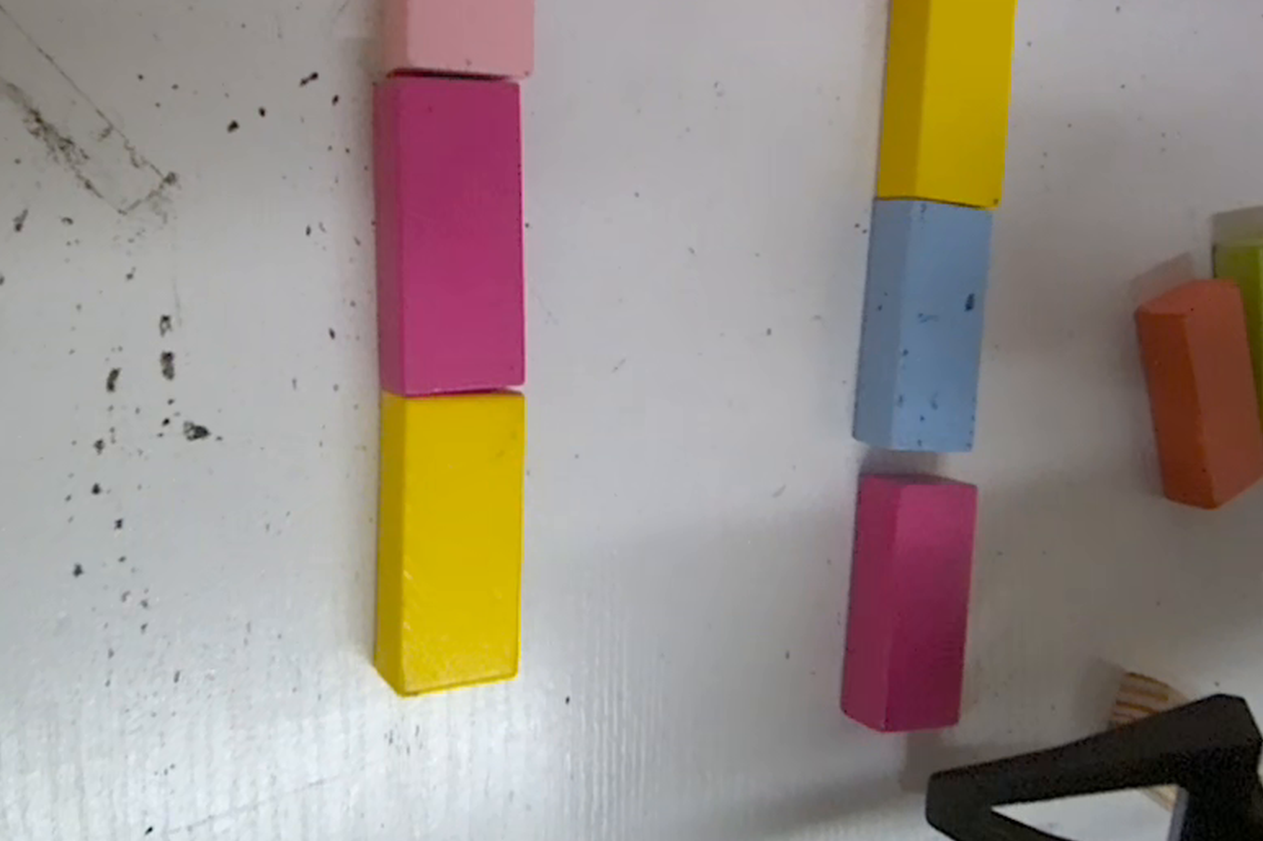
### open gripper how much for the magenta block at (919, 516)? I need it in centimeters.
3.1 centimetres

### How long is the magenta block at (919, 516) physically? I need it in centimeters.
6.1 centimetres

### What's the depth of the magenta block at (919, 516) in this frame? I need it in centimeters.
27.9 centimetres

